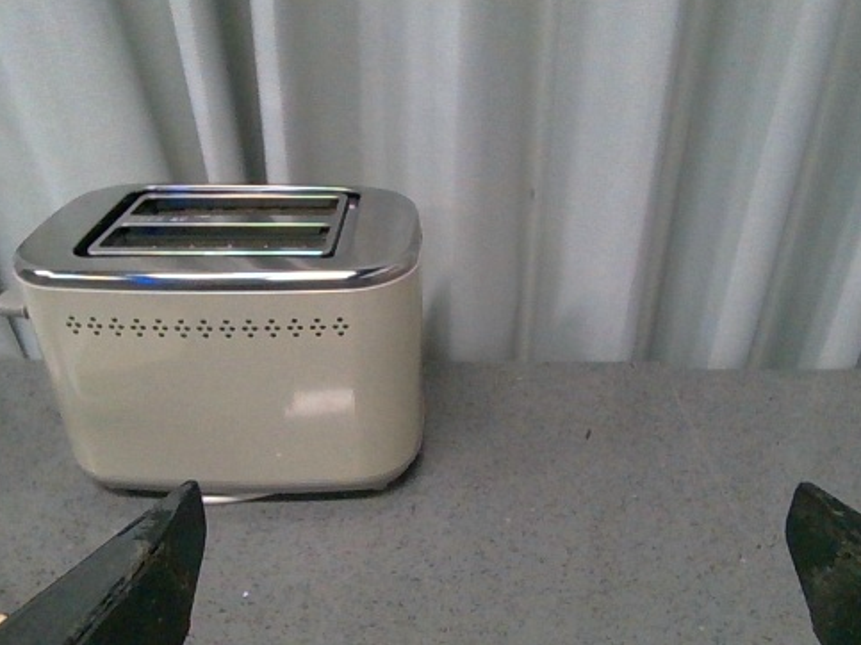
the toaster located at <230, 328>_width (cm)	23.9
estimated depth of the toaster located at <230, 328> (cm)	42.0
